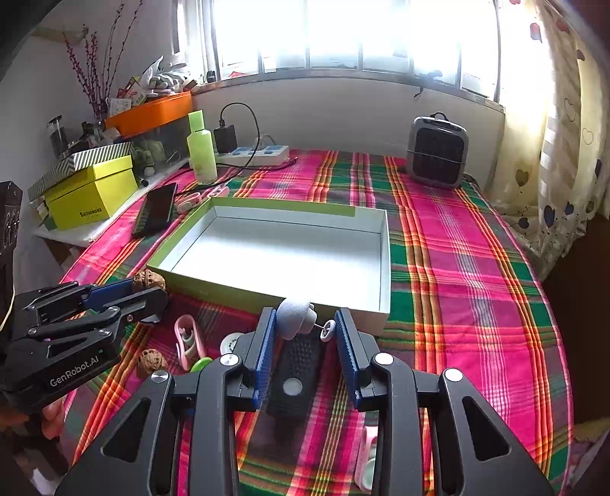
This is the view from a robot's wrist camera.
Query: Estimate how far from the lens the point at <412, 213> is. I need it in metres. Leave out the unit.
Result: 0.320
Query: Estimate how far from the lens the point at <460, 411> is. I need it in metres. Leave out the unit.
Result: 0.043
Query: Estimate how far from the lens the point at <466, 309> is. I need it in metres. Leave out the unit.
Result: 0.195
